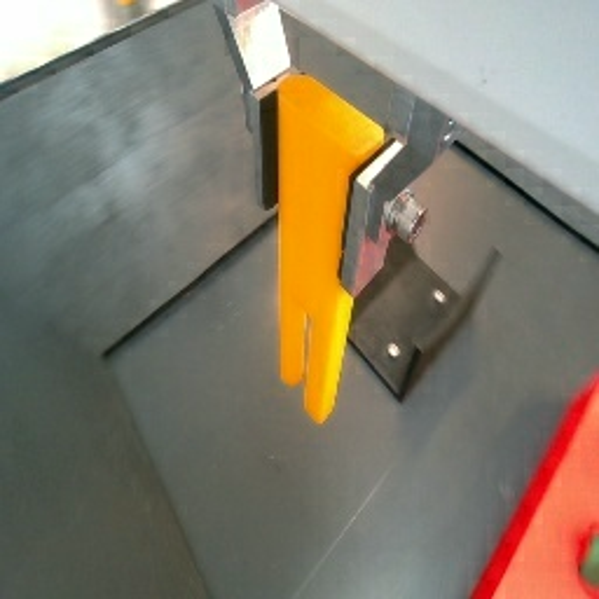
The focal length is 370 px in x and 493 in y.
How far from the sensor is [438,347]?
1.153 ft

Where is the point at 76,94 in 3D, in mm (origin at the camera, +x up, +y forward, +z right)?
(157, 365, -218)

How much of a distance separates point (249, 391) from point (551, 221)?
40.4 centimetres

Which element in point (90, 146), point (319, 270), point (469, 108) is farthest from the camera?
point (90, 146)

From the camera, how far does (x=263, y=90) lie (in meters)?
0.13

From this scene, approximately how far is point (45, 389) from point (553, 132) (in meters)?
0.36

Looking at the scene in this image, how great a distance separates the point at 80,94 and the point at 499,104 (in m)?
0.41

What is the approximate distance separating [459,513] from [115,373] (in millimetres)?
341

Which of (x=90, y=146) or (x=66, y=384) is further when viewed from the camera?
(x=90, y=146)

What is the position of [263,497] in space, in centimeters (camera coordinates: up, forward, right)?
(-12.8, 31.9, -2.6)

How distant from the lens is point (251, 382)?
1.208 ft

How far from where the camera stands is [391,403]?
1.162 ft

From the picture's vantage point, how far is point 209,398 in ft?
1.18

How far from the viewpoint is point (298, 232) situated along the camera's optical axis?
15.2cm

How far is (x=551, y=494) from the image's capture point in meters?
0.27

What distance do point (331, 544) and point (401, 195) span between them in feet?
0.85

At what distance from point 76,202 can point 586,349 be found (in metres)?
0.53

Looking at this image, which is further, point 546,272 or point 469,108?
point 546,272

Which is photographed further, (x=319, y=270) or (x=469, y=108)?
(x=319, y=270)

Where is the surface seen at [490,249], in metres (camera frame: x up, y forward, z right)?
(0.048, 0.438, 0.238)

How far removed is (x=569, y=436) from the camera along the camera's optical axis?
295mm

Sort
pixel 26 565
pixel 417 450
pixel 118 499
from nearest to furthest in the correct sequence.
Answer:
1. pixel 26 565
2. pixel 118 499
3. pixel 417 450

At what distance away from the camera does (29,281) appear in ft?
1.14
